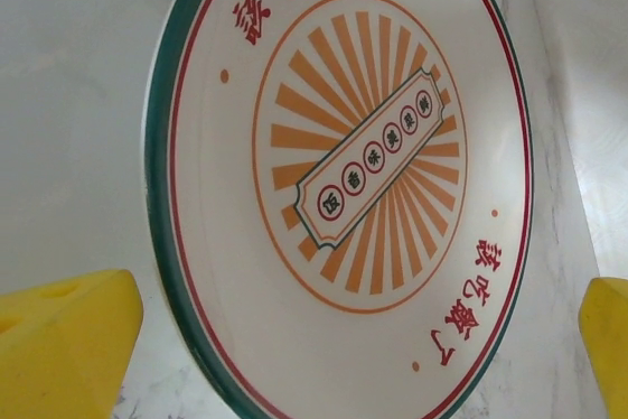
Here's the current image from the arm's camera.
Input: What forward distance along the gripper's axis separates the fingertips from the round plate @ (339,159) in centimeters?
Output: About 7.1 cm.
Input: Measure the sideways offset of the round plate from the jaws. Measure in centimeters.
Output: 0.8 cm left.
